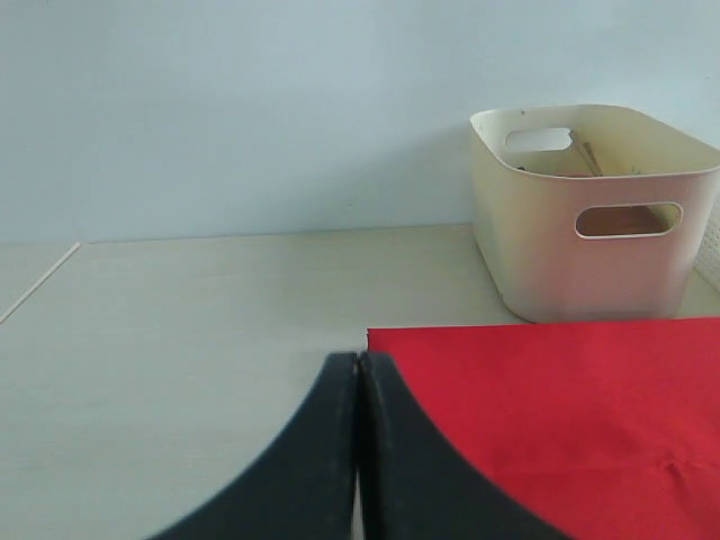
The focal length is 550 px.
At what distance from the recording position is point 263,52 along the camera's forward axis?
604 mm

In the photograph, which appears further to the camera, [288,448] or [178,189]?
[178,189]

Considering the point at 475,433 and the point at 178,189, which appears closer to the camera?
the point at 475,433

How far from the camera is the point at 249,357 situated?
475 mm

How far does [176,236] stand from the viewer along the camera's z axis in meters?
0.706

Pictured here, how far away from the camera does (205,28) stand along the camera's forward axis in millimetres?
591

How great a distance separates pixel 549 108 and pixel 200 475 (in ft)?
1.722

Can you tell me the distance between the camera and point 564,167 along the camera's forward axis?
2.162ft

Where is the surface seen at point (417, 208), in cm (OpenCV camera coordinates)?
(7.5, -4.6, 69.4)

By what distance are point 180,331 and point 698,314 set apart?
46.9 cm

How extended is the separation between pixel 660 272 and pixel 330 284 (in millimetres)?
304

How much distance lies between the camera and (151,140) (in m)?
0.647

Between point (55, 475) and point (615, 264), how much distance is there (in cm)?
43.9

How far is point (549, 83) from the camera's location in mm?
628

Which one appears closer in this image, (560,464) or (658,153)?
(560,464)

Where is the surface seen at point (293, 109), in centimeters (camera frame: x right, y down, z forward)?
(-7.5, -15.5, 63.4)

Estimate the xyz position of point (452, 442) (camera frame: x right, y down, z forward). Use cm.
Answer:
(6.3, 13.2, 37.1)

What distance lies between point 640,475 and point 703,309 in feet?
0.754

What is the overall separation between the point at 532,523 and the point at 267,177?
63.3 centimetres

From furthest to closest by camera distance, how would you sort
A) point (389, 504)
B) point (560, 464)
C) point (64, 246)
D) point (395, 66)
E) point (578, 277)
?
point (64, 246) > point (395, 66) > point (578, 277) > point (560, 464) > point (389, 504)

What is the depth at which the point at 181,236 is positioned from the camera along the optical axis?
70.6 cm

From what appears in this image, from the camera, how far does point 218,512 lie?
6.2 centimetres

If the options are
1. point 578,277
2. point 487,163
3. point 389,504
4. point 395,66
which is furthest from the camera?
point 395,66
